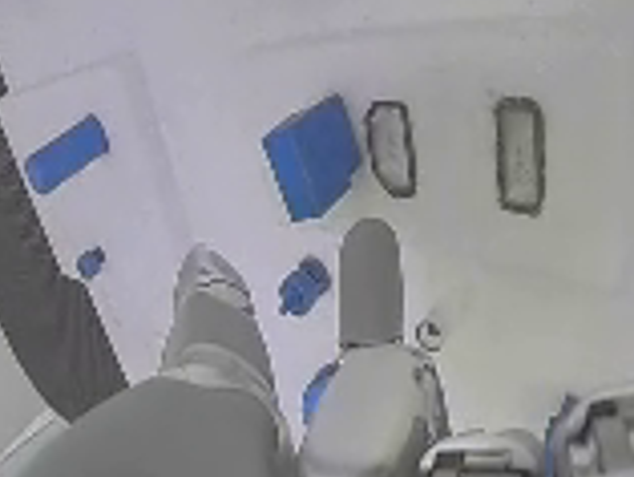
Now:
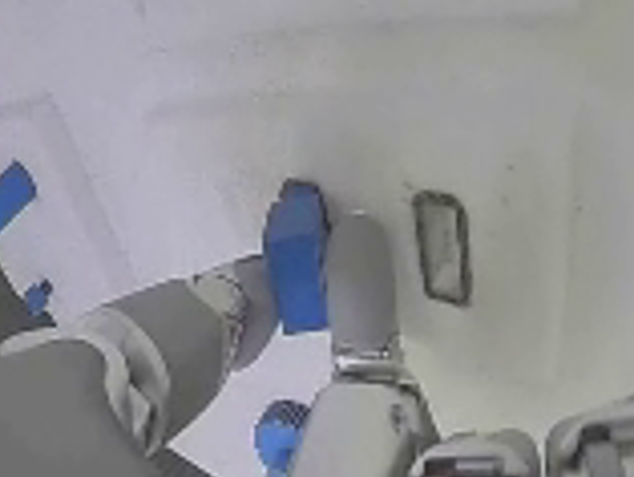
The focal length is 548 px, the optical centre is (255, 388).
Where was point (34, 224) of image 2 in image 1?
[98, 182]
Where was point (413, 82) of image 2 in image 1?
[498, 3]
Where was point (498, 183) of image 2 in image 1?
[569, 89]
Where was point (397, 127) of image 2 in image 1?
[482, 44]
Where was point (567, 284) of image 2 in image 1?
[627, 189]
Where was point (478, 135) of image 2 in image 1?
[553, 46]
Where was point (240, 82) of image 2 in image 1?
[337, 15]
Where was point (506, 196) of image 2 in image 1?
[576, 101]
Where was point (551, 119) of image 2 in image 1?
[614, 29]
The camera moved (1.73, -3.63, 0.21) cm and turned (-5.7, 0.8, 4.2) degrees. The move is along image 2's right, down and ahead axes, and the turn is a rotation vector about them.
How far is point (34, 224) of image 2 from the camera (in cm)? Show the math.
Match in image 1: (98, 182)
Lens distortion: too large to triangulate
Depth: about 24.5 cm
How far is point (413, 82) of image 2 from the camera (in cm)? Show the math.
Match in image 1: (498, 3)
Lens distortion: too large to triangulate
Depth: about 9.5 cm
